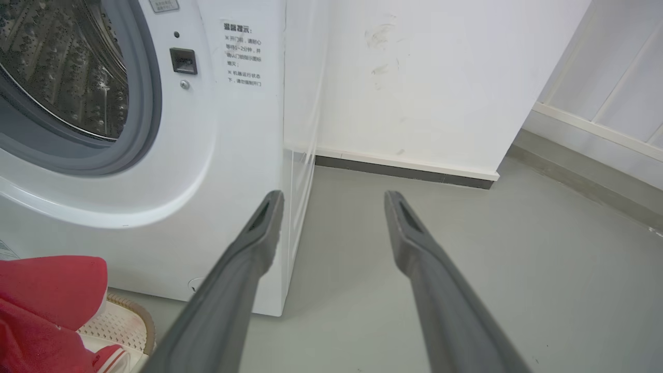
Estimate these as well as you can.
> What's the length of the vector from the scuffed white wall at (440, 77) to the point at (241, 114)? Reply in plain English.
Taking depth into account, the scuffed white wall at (440, 77) and the point at (241, 114) are 28.6 inches apart.
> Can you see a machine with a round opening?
Yes, a white machine with a round opening is on the left.
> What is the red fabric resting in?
A pale basket with holes
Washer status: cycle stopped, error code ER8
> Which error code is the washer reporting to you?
The washer is reporting error code ER8.
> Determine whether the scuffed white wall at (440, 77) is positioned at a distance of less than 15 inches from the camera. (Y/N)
N
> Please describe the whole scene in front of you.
A white front-loading machine with a round metal drum stands on a smooth grey floor, near a white wall or panel with some scuffs. Red fabric sits in a pale perforated basket at the lower left. My two gripper fingers reach in from the bottom, with nothing held between them.
